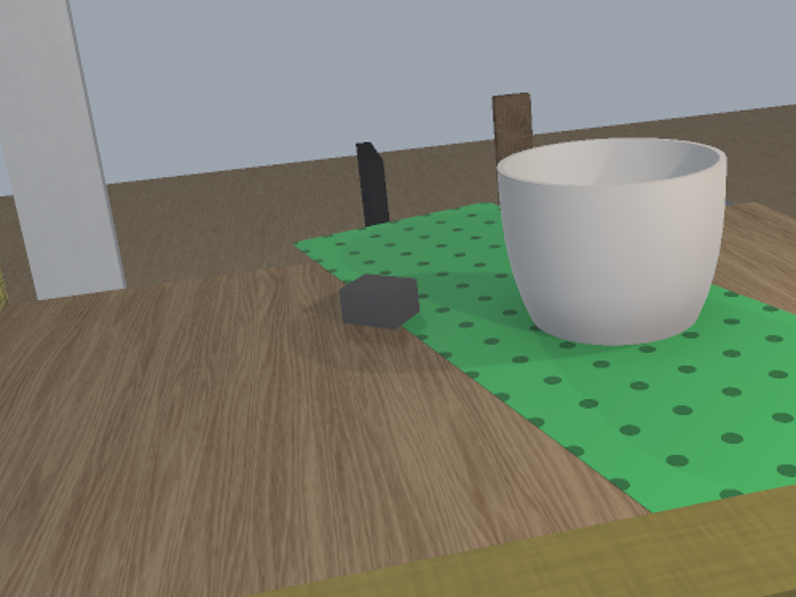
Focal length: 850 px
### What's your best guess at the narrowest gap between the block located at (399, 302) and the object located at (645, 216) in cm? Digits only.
8.6

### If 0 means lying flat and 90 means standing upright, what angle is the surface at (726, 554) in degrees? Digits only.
0

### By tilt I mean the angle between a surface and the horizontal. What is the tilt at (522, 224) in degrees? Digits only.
88

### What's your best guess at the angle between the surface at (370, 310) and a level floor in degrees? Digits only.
90

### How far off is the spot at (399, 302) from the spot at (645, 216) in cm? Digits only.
22.8

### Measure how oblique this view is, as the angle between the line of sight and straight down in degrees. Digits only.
70

